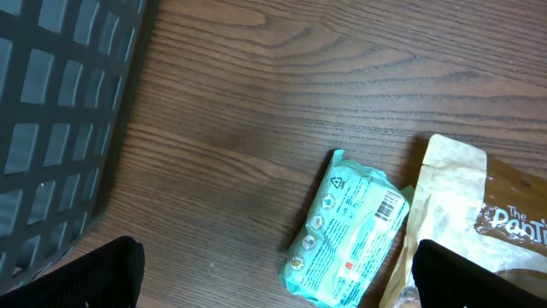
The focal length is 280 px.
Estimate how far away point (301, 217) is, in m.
0.25
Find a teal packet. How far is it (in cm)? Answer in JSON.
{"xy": [338, 249], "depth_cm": 22.8}
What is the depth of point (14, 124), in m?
0.13
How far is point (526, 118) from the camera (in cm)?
23.4
